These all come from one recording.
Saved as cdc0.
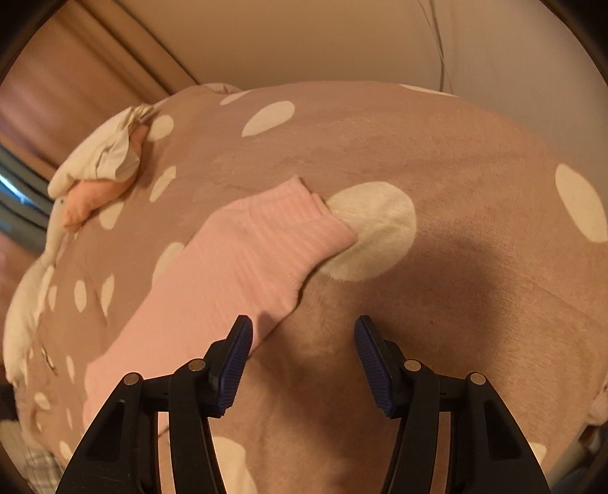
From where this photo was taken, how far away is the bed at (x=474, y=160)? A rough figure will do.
Approximately 12 cm.
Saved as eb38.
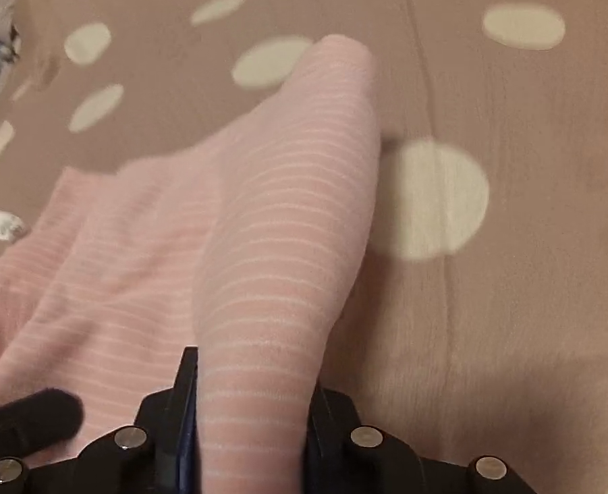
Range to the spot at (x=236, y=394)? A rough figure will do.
Approximately 8 cm.
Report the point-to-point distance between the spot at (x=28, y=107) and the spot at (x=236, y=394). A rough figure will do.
Approximately 55 cm.
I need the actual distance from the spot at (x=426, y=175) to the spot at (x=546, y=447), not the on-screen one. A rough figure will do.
Approximately 13 cm.
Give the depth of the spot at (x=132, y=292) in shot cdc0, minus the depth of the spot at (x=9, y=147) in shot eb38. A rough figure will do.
-17 cm.
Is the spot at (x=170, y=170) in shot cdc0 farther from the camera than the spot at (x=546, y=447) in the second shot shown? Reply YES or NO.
YES.
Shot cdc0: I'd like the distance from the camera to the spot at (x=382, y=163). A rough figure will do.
Approximately 14 cm.
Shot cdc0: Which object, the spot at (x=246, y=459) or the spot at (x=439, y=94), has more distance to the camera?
The spot at (x=439, y=94).
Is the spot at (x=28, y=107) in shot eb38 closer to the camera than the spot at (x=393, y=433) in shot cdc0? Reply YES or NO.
NO.
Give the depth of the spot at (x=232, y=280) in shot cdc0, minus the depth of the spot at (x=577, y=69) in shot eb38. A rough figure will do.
-4 cm.
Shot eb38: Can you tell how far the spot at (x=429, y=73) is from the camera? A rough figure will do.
Approximately 24 cm.
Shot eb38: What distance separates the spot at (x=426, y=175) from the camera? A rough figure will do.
Approximately 18 cm.
